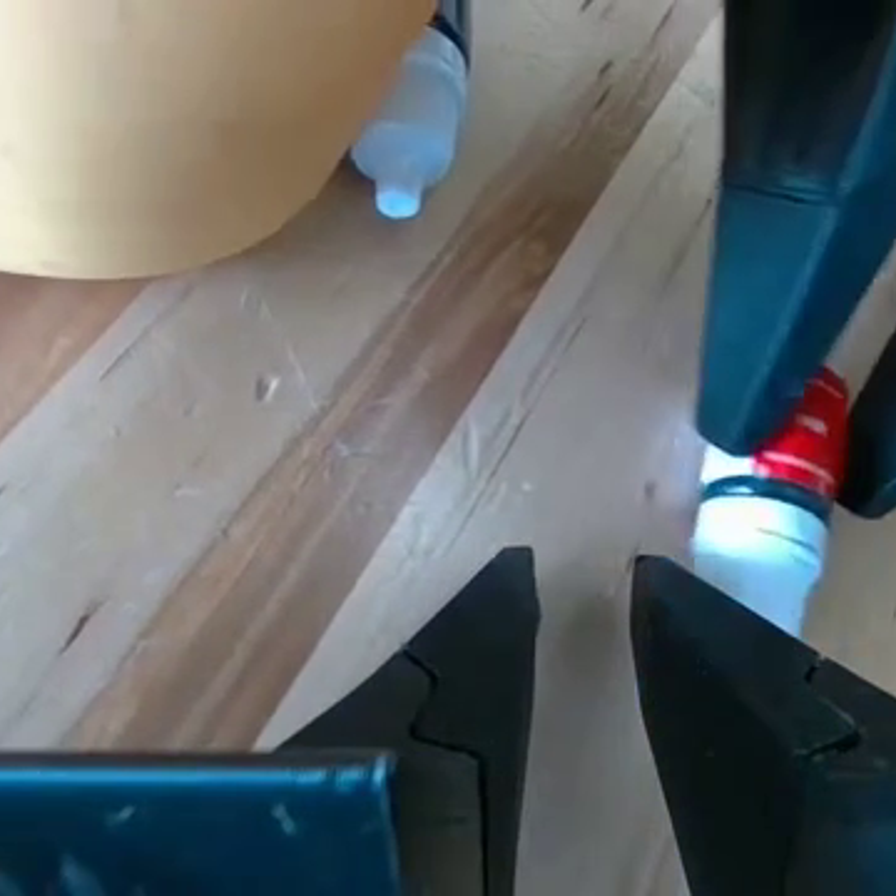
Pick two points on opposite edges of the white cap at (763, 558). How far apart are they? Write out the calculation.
Physical size ≈ 1.7 cm
Endpoints: (695, 535), (817, 577)
Apparent size = √((817 − 695)² + (577 − 535)²) = 129 px
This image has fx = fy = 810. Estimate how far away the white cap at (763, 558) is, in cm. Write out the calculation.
Distance from the camera = focal length × physical size / apparent size = 810 × 1.7 / 129 = 10.7 cm
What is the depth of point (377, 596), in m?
0.103
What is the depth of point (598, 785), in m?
0.105
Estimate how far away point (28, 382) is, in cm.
9.6
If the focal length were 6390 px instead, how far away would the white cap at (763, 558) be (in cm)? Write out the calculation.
Distance from the camera = focal length × physical size / apparent size = 6390 × 1.7 / 129 = 84.2 cm
